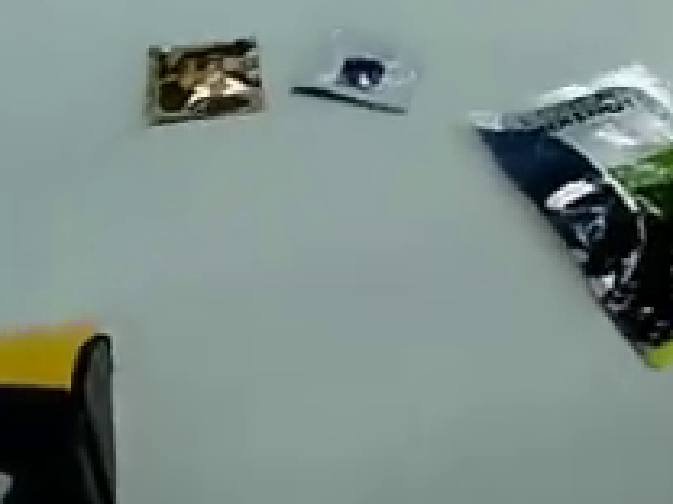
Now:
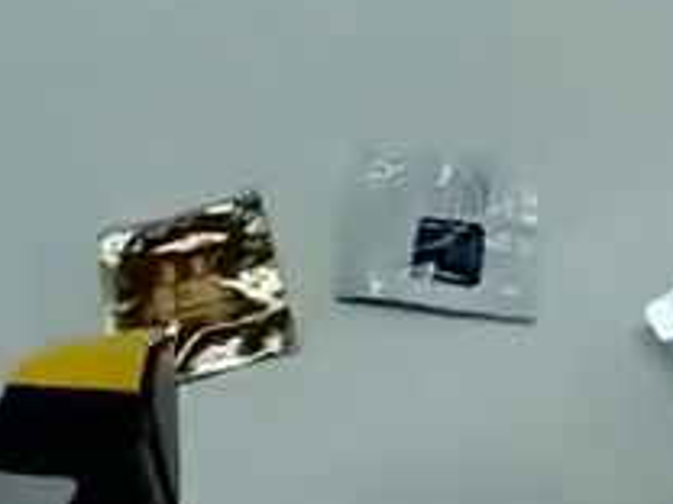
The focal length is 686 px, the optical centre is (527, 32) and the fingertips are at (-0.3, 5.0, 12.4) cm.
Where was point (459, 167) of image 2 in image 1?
[381, 39]
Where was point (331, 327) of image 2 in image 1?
[285, 101]
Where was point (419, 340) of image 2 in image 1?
[334, 114]
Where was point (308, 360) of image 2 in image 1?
[268, 115]
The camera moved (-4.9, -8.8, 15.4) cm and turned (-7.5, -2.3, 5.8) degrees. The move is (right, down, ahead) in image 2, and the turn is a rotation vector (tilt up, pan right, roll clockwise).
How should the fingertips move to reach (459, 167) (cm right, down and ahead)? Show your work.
Match in image 1: (381, 39)
Lens distortion: small
Corrected for the turn = (381, 39) rotated by (7.5, 2.3, -5.8) degrees = (406, -37)
Parallax in y = -37 − 167 = -204 px
Pixels from centre = -37 − 32 = -69 px
Depth = (focal length × move down − pixels from centre × move ahead) / parallax = (686 × (-8.8) − (-69) × 15.4) / (-204) = (-6036.8 − (-1062.6)) / (-204) = -4974.2 / (-204) = 24.4 cm
Right of the camera = (x − centre x) × depth / focal length = (459 − 527) × 24.4 / 686 = -2.4 cm
Down from the camera = (y − centre y) × depth / focal length = (167 − 32) × 24.4 / 686 = 4.8 cm
From the fingertips = (right, down, depth) − fingertips = (-2.4, 4.8, 24.4) − (-0.3, 5.0, 12.4) = (-2.1, -0.2, 12.0) cm
Between the fingers? no
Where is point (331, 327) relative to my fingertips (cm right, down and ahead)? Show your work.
Match in image 1: (285, 101)
Lens distortion: too large to triangulate
Depth by eye ≈ 19.1 cm
Right of the camera ≈ -6.0 cm
Down from the camera ≈ 9.1 cm
From the fingertips = (right, down, depth) − fingertips = (-6.0, 9.1, 19.1) − (-0.3, 5.0, 12.4) = (-5.7, 4.1, 6.7) cm
Between the fingers? no
